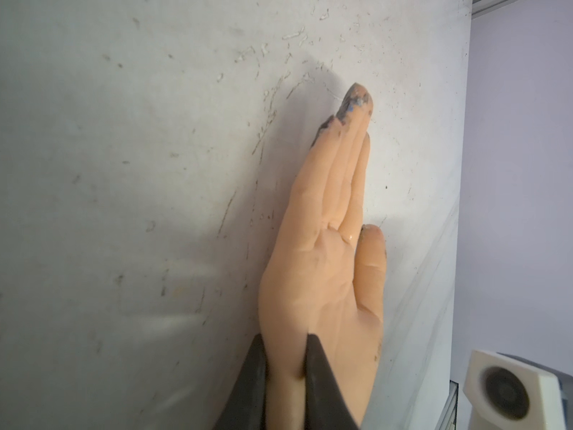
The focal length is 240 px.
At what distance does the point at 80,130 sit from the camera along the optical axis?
0.213 ft

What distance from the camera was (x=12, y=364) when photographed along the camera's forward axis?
6.0 cm

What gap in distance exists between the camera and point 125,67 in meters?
0.071

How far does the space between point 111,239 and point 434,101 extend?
0.359 m

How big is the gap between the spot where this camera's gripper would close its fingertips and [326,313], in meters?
0.021

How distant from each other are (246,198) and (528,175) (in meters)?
0.564

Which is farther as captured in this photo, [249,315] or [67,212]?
[249,315]

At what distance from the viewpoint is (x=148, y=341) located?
0.082 meters

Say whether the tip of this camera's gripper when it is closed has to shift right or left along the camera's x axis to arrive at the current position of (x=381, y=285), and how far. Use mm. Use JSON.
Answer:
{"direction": "right", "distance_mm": 54}

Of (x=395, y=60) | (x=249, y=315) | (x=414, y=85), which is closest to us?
(x=249, y=315)

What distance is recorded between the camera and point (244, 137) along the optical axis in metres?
0.101

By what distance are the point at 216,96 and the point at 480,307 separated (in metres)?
0.605

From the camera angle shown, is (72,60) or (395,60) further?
(395,60)

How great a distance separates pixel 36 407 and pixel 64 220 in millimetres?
46

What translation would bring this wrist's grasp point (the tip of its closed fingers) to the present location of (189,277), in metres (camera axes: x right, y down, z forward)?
(-0.037, -0.028, -0.006)

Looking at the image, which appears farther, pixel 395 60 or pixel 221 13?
pixel 395 60

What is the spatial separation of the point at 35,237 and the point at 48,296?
0.048 feet

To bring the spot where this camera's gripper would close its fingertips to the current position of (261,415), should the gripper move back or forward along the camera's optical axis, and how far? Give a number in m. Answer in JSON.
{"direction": "back", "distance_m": 0.032}

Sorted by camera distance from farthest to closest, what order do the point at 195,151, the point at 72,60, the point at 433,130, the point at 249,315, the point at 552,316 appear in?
the point at 552,316
the point at 433,130
the point at 249,315
the point at 195,151
the point at 72,60

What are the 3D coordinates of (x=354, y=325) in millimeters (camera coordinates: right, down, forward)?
(33, 50, 118)

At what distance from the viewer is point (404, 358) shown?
0.268 m

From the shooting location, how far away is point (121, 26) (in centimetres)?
6.9

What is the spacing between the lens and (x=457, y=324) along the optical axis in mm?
505

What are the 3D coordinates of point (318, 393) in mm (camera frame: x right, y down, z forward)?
(9, 45, 66)

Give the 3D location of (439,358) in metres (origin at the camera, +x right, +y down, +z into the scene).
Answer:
(0.252, 0.220, 0.397)

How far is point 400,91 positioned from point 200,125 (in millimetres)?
205

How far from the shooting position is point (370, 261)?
5.37 inches
